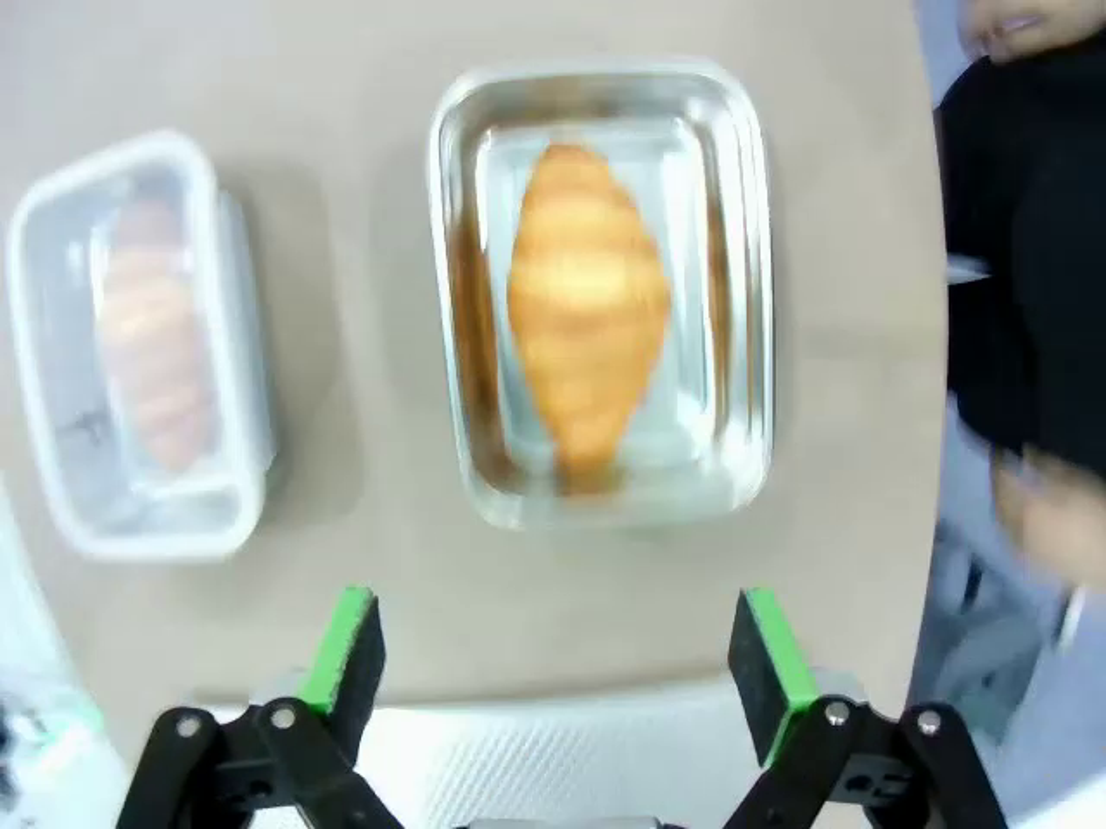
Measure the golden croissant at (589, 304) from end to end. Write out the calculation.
Actual size ~ 13.8 cm
Edge pixels: (589, 151), (589, 468)
Apparent size = 468 - 151 = 317 px
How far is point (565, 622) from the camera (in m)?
0.329
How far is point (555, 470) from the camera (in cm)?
28.3
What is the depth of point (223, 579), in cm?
32.3
